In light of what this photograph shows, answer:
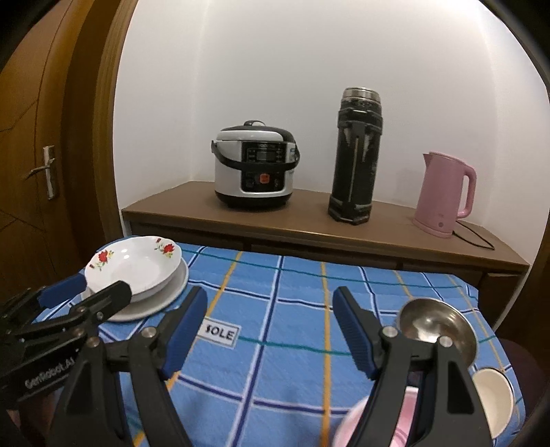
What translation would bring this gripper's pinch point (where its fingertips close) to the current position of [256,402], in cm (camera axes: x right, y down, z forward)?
(-1.2, 12.4, 2.7)

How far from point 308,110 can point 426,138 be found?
0.483 metres

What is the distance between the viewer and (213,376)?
17.9 centimetres

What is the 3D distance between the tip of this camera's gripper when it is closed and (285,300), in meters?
0.178

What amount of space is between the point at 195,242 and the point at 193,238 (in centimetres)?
1.2

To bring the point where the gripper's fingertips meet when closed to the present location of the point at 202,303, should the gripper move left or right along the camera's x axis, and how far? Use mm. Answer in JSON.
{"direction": "left", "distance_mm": 37}

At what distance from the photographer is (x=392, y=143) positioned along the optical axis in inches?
25.01

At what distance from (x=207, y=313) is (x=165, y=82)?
70.5 cm

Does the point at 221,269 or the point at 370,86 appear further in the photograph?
the point at 370,86

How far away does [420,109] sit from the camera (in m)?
0.543

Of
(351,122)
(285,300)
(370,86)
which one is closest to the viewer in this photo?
(285,300)

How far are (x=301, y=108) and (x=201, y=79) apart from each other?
43.1 cm

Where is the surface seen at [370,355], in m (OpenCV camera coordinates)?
(0.039, 0.046, 0.064)

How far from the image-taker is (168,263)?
31.8 cm

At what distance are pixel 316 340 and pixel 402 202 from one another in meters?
0.726

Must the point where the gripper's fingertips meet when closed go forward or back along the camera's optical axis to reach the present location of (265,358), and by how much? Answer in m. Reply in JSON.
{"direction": "forward", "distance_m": 0.076}

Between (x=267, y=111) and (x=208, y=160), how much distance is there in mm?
306

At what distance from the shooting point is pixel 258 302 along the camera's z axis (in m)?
0.289

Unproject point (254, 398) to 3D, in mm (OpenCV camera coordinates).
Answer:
(-13, 159, 160)

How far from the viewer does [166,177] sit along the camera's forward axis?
2.174ft

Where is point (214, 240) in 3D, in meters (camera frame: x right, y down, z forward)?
(-0.120, 0.011, 0.458)

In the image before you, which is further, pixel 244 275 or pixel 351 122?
pixel 351 122

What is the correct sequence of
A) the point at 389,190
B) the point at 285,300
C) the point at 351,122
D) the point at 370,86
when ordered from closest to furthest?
1. the point at 285,300
2. the point at 351,122
3. the point at 370,86
4. the point at 389,190

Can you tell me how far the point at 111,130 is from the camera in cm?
36.4

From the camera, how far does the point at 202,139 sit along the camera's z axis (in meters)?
0.758

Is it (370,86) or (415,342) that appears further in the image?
(370,86)

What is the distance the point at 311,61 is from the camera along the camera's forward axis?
56.3 cm
